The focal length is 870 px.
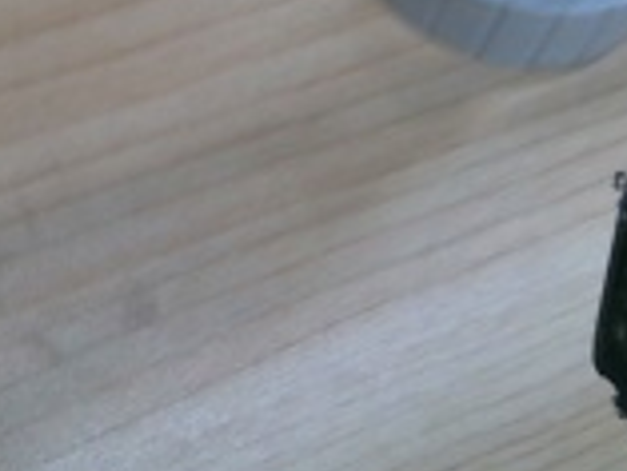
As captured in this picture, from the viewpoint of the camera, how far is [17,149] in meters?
0.148

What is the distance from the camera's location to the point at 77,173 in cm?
14.8

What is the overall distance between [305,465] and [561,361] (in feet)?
0.150

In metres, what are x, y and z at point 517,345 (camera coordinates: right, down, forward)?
(0.031, 0.017, 0.152)

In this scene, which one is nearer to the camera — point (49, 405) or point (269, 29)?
point (49, 405)

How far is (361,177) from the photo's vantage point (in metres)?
0.160

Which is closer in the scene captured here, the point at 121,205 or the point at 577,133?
the point at 121,205

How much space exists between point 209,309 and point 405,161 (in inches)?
1.84

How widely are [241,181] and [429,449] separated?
0.174 feet

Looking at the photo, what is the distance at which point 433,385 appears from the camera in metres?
0.145

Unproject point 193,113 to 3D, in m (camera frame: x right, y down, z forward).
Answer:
(-0.022, -0.023, 0.159)

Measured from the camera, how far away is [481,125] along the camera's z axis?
17.1 cm

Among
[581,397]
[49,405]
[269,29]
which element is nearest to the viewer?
[49,405]

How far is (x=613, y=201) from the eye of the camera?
169mm

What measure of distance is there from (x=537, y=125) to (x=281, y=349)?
2.68 inches

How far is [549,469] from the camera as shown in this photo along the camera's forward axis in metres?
0.143

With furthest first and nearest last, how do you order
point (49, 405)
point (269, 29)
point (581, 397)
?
point (269, 29)
point (581, 397)
point (49, 405)

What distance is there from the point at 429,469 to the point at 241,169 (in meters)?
0.057

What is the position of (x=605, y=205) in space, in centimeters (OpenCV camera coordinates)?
(5.0, -0.6, 16.9)

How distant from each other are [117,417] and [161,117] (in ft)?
0.183

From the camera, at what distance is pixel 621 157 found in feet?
0.571

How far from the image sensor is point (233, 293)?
145 millimetres

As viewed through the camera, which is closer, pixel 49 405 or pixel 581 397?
pixel 49 405
